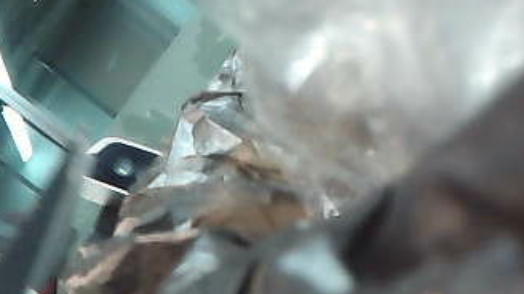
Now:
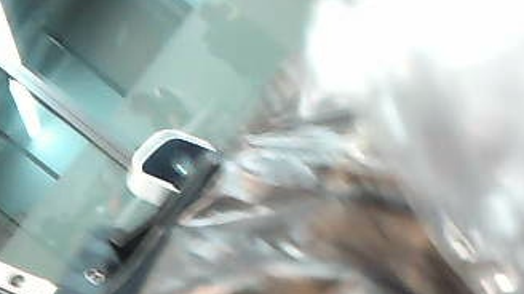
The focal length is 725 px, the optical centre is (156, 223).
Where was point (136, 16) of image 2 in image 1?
[126, 40]
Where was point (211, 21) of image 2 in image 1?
[200, 43]
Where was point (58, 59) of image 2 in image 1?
[49, 84]
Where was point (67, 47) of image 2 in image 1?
[59, 72]
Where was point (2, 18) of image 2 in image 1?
out of view
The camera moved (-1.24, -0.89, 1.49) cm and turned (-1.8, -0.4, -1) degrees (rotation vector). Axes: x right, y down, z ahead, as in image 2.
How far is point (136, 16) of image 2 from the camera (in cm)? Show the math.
Same point in image 1: (126, 40)
Lens distortion: small
Corrected for the turn = (126, 40) rotated by (1.8, 0.4, 1) degrees = (134, 15)
Disparity in x = 134 - 136 = -2 px, too small to triangulate
Depth by eye: about 343.8 cm
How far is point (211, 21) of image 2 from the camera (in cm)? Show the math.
Same point in image 1: (200, 43)
Lens distortion: small
Corrected for the turn = (200, 43) rotated by (1.8, 0.4, 1) degrees = (209, 19)
Disparity in x = 209 - 211 = -2 px, too small to triangulate
Depth by eye: about 277.4 cm
